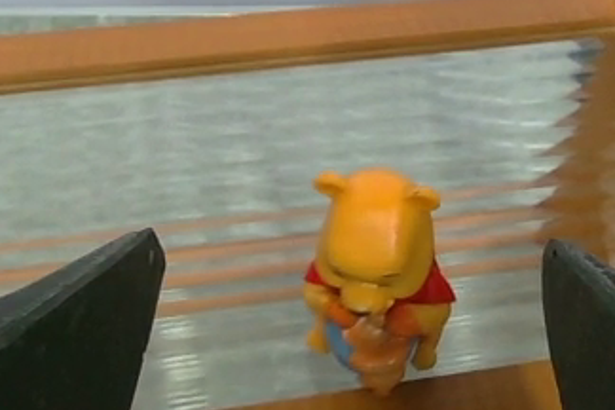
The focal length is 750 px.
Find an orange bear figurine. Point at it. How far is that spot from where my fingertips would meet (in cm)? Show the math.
Where the fingertips would meet: pixel (347, 256), depth ≈ 14.9 cm
Orange bear figurine: pixel (376, 291), depth ≈ 14.5 cm
Forward = object depth − fingertip depth = 14.5 − 14.9 = -0.4 cm
Right of the fingertips ≈ 0.6 cm
Down from the fingertips ≈ 0.6 cm
Distance = √(forward² + right² + down²) = √((-0.4)² + 0.6² + 0.6²) = 0.9 cm
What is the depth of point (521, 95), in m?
0.432
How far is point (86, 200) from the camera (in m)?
0.375
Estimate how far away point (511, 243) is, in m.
0.367
